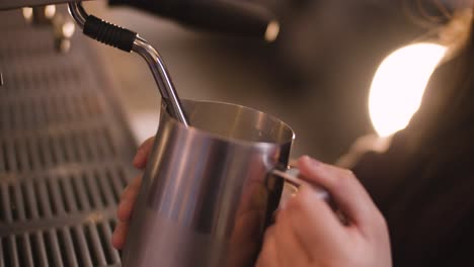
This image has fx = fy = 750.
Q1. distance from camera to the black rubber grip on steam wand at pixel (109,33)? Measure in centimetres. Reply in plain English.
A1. Along the camera's viewing axis, the black rubber grip on steam wand at pixel (109,33) is 52.6 centimeters out.

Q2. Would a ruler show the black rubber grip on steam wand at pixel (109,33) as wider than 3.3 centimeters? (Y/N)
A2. N

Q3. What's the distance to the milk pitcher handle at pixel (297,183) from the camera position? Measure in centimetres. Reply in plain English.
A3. The estimated depth of the milk pitcher handle at pixel (297,183) from the camera is 49.3 centimeters.

